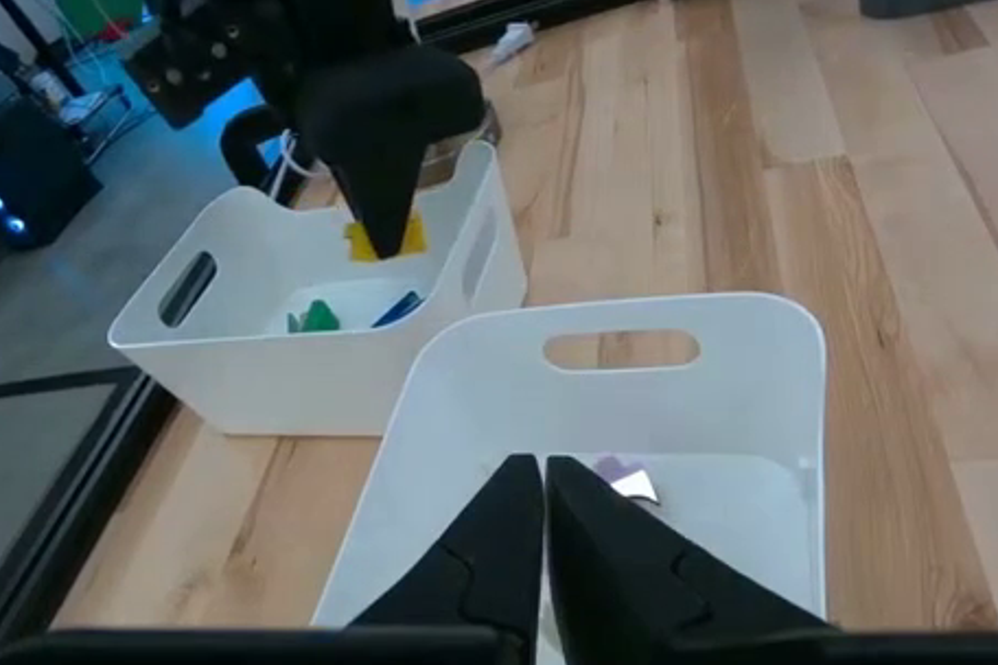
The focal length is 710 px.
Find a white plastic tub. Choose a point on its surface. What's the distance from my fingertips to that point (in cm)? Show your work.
Where the fingertips would meet: at (545, 486), depth ≈ 11.0 cm
White plastic tub: at (268, 379), depth ≈ 33.5 cm
Forward = object depth - fingertip depth = 33.5 - 11.0 = 22.5 cm
Right of the fingertips ≈ -11.0 cm
Down from the fingertips ≈ -1.1 cm
Distance = √(forward² + right² + down²) = √(22.5² + (-11.0)² + (-1.1)²) = 25.1 cm
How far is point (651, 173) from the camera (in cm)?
43.6
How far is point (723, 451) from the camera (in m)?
0.281
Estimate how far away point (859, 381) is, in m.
0.285
